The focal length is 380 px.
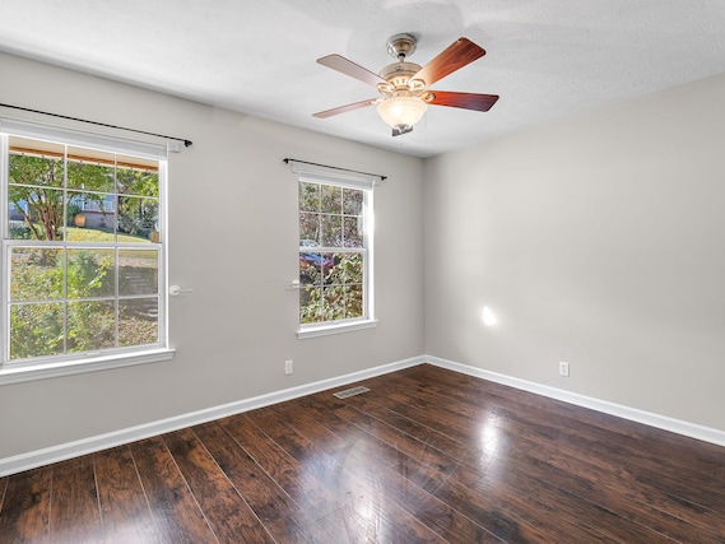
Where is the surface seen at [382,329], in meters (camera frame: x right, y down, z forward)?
(0.23, 0.65, 4.35)

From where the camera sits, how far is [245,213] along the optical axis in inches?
128

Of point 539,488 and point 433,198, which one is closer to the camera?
point 539,488

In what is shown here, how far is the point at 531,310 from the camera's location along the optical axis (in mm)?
3761

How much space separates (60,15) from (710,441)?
15.7 ft

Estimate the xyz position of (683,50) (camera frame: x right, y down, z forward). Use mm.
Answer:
(1940, -1340, 2348)

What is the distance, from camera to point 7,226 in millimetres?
2324

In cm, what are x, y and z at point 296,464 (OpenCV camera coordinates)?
(-42, 122, 242)

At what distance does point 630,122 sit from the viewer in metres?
3.09

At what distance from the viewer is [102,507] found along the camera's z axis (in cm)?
199

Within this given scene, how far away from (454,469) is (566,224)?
2.37 meters

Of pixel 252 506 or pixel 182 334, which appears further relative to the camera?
pixel 182 334

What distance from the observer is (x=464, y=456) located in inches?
99.2

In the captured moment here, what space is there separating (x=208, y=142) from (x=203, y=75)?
0.57m

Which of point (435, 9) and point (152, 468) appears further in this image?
point (152, 468)

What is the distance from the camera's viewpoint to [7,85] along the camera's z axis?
228 cm

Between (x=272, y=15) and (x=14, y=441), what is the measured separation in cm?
292

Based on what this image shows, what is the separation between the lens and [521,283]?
3840 mm

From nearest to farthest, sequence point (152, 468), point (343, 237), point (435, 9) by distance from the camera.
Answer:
point (435, 9), point (152, 468), point (343, 237)

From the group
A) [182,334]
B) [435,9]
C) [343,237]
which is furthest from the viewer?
[343,237]

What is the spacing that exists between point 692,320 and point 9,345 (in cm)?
465

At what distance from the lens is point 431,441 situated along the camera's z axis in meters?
2.73

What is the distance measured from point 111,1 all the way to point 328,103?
1.54m
